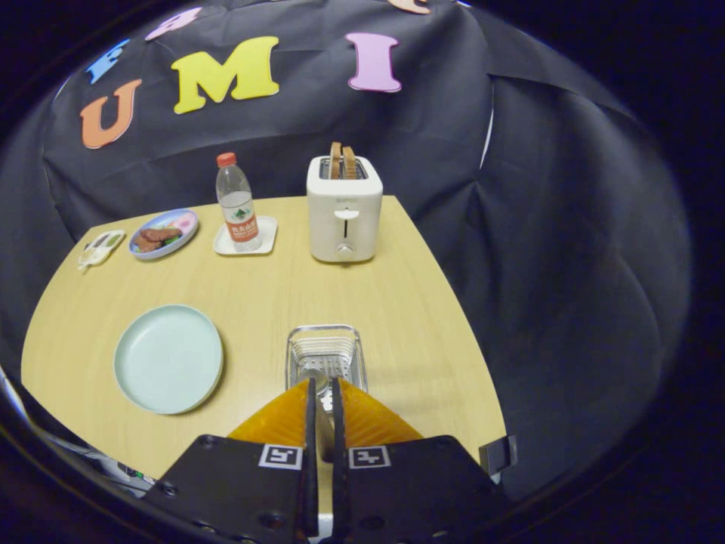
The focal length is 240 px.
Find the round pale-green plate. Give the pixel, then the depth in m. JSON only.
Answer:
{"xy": [168, 358], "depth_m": 0.256}

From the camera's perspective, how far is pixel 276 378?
27.9 cm

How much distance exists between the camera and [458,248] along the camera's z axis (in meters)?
0.938

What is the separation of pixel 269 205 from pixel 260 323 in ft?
1.380

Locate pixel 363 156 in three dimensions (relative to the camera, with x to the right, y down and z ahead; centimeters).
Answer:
(1.6, -43.4, 71.4)

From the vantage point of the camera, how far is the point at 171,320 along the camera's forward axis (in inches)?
11.88

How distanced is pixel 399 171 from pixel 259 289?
2.111 ft

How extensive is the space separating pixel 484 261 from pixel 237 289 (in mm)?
792

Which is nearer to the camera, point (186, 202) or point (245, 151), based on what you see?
point (245, 151)

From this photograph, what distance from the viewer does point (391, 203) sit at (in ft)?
2.204

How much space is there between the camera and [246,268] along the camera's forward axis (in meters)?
0.431

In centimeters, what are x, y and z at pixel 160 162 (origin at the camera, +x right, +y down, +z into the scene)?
(-66.6, -44.4, 52.3)

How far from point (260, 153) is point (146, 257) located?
1.619ft

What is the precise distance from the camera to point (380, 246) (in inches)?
20.02

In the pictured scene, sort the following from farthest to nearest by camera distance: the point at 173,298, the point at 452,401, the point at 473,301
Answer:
the point at 473,301, the point at 173,298, the point at 452,401

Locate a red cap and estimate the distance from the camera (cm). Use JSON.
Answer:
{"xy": [226, 160], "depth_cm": 31.0}

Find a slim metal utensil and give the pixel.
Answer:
(323, 412)

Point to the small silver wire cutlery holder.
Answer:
(325,351)

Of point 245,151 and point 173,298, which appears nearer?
point 173,298

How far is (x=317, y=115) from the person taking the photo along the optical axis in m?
0.583

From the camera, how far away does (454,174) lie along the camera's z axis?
763 mm
